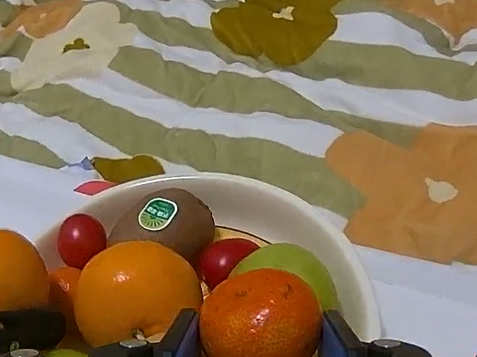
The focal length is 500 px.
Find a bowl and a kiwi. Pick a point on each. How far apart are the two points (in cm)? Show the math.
Bowl: at (261, 210), depth ≈ 28.1 cm
Kiwi: at (175, 218), depth ≈ 25.5 cm
Difference in the image plane ≈ 4.5 cm
Depth difference = 28.1 − 25.5 = 2.6 cm
Distance = √(difference in the image plane² + depth difference²) = √(4.5² + 2.6²) = 5.2 cm
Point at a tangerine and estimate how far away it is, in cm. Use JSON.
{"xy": [261, 321], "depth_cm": 12.5}
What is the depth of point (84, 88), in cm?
77.9
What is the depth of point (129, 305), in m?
0.20
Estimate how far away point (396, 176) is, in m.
0.56
